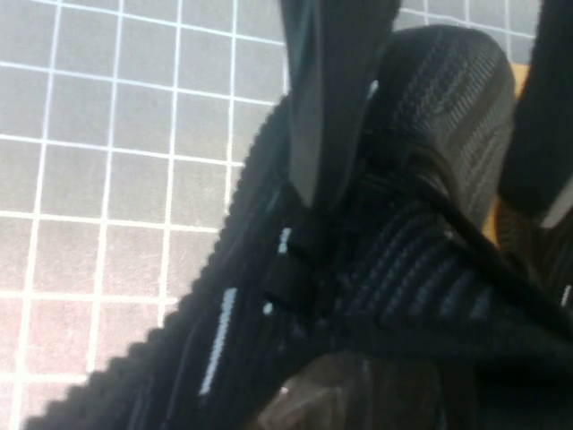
> How far would I have to move to get from the spot at pixel 548,92 to the spot at pixel 170,197 in a straight line? Report lengths in centimetres. Round it. Digits only.
27
> How far would I have to move to get from the spot at pixel 124,144 to the spot at pixel 226,153 in a straight line? Report lengths in centimetres. Round it. Digits only.
7
> How far would I have to move to get from the spot at pixel 178,305 to the spot at pixel 228,136 in a straight line? Report lengths in centimetres. Round it. Digits only.
12
> Tell me how far into the scene the spot at pixel 170,197 sits, measured from the camera. Report lengths in centimetres. Round it. Digits only.
36
> How far is the spot at pixel 124,144 from where the picture was taken? Report lengths in centimetres. Round it. Digits only.
35
> Let me know the depth of the spot at pixel 192,98. Report lengths in centimetres. Round it. Digits only.
37
> I'd like the distance from the camera to the spot at pixel 228,136. Report lengths in centimetres. Round it. Digits only.
38
> What distance separates the spot at pixel 226,153 from the camera? Report lengths in centimetres. Round it. Digits only.
37
